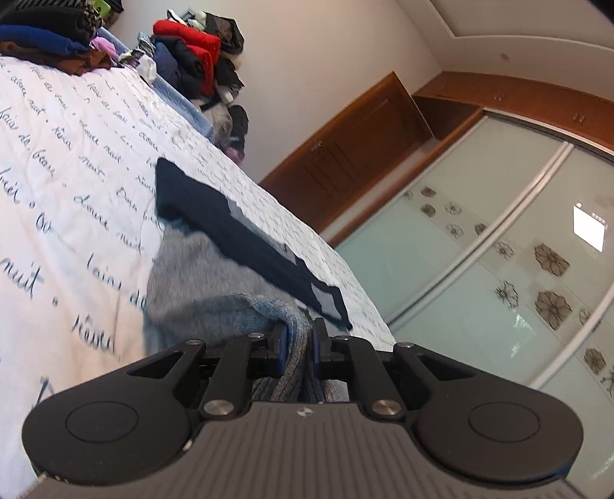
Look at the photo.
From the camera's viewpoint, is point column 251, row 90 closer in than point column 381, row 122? yes
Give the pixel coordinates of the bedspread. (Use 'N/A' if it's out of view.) column 69, row 161
